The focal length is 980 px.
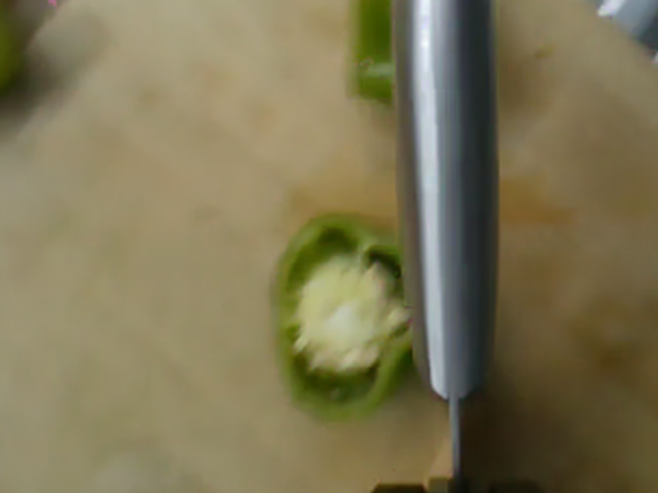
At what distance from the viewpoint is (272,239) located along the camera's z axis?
0.892 feet

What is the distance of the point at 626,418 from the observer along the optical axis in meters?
0.27

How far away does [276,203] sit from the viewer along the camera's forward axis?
0.27 metres

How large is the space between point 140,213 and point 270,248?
3.6 centimetres

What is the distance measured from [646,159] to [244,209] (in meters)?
0.11

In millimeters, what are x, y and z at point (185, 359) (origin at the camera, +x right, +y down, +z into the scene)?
(-38, 30, 273)

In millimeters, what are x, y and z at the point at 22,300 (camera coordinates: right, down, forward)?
(-80, 14, 276)

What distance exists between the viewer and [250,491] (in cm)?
27.1

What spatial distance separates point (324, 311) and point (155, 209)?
0.05 meters

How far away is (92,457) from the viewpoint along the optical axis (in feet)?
0.90

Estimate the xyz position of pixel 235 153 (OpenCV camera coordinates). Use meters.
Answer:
(-0.025, -0.025, 0.273)

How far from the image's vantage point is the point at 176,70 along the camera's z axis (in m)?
0.28

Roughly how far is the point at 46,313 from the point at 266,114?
0.258 ft

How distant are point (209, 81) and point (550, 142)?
0.10 meters

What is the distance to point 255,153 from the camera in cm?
27.3

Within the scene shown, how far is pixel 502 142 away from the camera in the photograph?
267mm

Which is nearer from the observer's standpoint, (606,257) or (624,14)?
(606,257)

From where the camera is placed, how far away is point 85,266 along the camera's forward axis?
275 millimetres

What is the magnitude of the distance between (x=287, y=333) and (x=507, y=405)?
0.210 feet
